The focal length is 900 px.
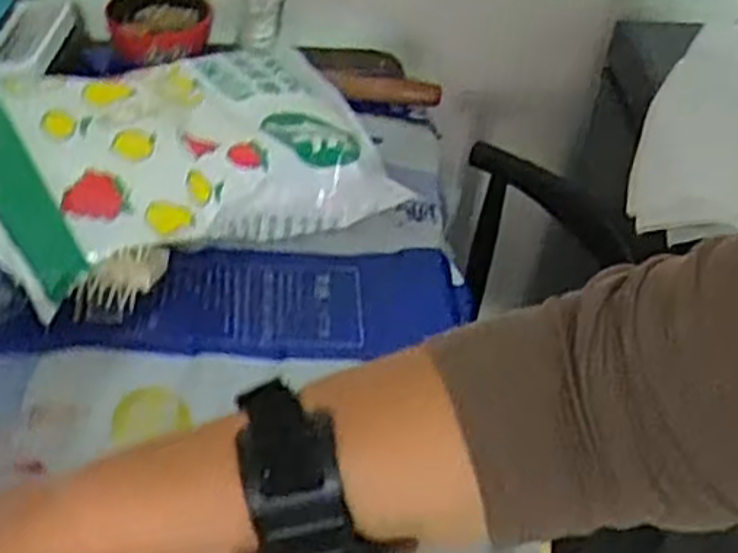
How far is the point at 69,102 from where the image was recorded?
0.79 metres

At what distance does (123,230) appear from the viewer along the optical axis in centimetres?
71.0

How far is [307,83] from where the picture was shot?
3.065ft

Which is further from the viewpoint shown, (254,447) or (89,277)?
(89,277)

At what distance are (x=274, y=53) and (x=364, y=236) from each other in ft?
0.81

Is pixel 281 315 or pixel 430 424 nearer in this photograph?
pixel 430 424

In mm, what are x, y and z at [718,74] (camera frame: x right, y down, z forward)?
(392, -227, 1029)

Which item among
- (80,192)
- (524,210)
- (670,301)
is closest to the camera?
(670,301)

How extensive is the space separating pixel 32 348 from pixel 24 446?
96 mm

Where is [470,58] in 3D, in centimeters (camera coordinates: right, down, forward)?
(14.1, -30.2, 125.8)

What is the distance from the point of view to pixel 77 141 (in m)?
0.76

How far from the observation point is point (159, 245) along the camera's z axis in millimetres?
712

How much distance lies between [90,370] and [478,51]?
2.514 ft

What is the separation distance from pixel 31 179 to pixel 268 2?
1.386 feet

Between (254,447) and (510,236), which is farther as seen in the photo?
(510,236)

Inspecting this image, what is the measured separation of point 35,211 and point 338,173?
0.878 ft

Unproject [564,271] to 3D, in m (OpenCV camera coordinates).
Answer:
(0.218, -0.006, 1.017)

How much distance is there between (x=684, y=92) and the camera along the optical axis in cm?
102.2

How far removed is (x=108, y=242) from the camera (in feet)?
2.32

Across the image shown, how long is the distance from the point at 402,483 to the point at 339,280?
0.48 metres

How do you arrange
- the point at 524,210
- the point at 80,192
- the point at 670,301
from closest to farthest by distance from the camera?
the point at 670,301
the point at 80,192
the point at 524,210

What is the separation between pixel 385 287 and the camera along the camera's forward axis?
2.831 feet

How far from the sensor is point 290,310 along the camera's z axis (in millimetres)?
780
